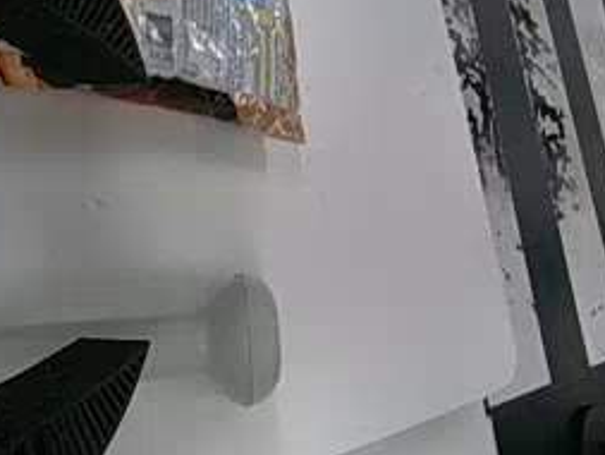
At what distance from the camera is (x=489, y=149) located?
195.9 centimetres

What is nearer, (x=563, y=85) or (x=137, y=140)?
(x=137, y=140)

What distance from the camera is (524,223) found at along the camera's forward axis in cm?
200.4

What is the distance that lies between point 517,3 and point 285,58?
98.79 inches

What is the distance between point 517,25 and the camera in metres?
2.36

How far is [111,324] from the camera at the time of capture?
0.29 metres

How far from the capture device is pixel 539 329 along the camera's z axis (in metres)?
1.90

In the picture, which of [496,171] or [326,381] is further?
[496,171]

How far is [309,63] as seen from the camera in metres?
0.42

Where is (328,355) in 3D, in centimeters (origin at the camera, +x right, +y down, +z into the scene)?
(1.9, 8.9, 36.6)

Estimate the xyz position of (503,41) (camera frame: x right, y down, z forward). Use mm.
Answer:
(893, -825, 2231)

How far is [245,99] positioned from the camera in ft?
1.06

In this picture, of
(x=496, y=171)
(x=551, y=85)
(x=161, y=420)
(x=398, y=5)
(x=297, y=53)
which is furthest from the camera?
(x=551, y=85)

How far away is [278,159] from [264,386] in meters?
0.16

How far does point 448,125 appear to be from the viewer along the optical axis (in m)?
0.51

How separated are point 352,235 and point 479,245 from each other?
0.17m

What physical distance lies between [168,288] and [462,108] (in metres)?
0.37

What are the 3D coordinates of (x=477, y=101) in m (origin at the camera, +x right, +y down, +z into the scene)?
(0.686, -0.494, 1.988)

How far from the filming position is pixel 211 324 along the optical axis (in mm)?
318

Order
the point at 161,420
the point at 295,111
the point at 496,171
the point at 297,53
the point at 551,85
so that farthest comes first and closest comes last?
the point at 551,85
the point at 496,171
the point at 297,53
the point at 295,111
the point at 161,420

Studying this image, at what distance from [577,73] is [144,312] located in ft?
9.75

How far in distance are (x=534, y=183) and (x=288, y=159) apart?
1999mm

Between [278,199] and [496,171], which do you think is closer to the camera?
[278,199]
